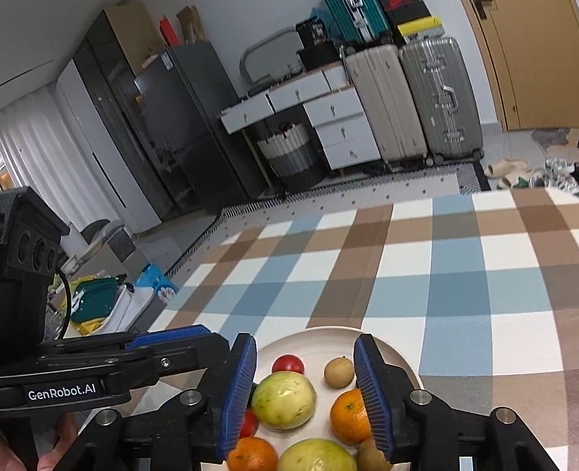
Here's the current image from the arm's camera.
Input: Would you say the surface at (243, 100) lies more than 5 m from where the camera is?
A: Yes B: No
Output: B: No
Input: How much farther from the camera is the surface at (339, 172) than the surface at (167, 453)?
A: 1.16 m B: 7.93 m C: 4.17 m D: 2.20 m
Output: D: 2.20 m
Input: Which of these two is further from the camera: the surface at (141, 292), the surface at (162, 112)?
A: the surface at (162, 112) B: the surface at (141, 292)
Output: A: the surface at (162, 112)
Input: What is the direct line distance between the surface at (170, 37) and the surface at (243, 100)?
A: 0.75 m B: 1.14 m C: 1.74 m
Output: B: 1.14 m
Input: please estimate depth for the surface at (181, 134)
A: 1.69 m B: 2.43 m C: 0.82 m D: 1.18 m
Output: B: 2.43 m
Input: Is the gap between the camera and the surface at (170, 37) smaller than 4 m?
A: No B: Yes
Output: B: Yes
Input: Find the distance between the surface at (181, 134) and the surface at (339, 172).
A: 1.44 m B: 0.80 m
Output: A: 1.44 m
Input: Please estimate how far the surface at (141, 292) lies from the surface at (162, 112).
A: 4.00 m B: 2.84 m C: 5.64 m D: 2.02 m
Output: D: 2.02 m
